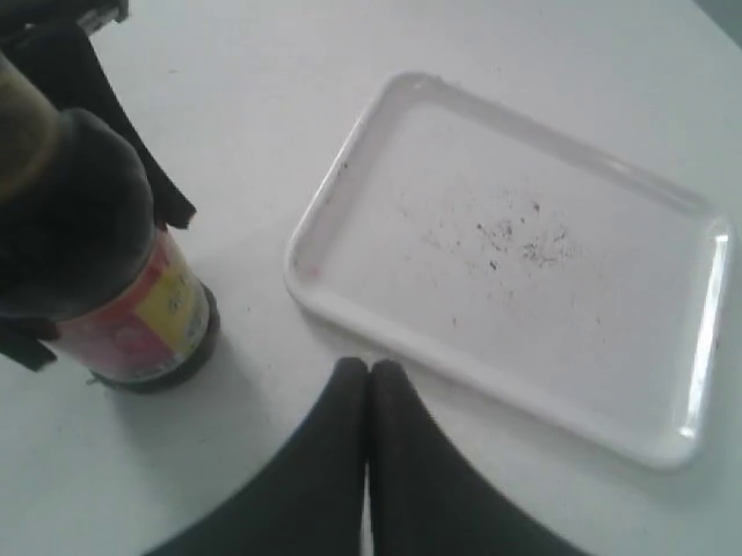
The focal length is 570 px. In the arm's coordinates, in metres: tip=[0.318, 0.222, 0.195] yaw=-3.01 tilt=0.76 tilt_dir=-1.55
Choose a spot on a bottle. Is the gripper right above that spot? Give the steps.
Bottle: pixel (96, 278)
Spot straight below the gripper: (318, 460)
Gap right in the picture ≈ -0.074 m
Gap up in the picture ≈ 0.040 m
Picture right, in the arm's axes = (cos(yaw), sin(yaw)) = (cos(-3.01), sin(-3.01)) = (-0.991, -0.131)
Picture up, in the arm's axes = (-sin(yaw), cos(yaw)) = (0.131, -0.991)
Move = gap right × picture right + gap up × picture up = -0.074 × (-0.991, -0.131) + 0.040 × (0.131, -0.991) = (0.079, -0.030) m
Target = tip + move = (0.318, 0.222) + (0.079, -0.030) = (0.397, 0.192) m
Length of the move = √(0.079² + (-0.030)²) = 0.085 m
Lined up (within 0.02 m)? 0.085 ≥ 0.02, so no
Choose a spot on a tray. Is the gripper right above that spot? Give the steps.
Tray: pixel (518, 261)
Spot straight below the gripper: (318, 460)
Gap right in the picture ≈ 0.122 m
Gap up in the picture ≈ 0.120 m
Picture right, in the arm's axes = (cos(yaw), sin(yaw)) = (cos(-3.01), sin(-3.01)) = (-0.991, -0.131)
Picture up, in the arm's axes = (-sin(yaw), cos(yaw)) = (0.131, -0.991)
Move = gap right × picture right + gap up × picture up = 0.122 × (-0.991, -0.131) + 0.120 × (0.131, -0.991) = (-0.105, -0.135) m
Target = tip + move = (0.318, 0.222) + (-0.105, -0.135) = (0.213, 0.087) m
Length of the move = √((-0.105)² + (-0.135)²) = 0.171 m
Lined up (within 0.02 m)? 0.171 ≥ 0.02, so no
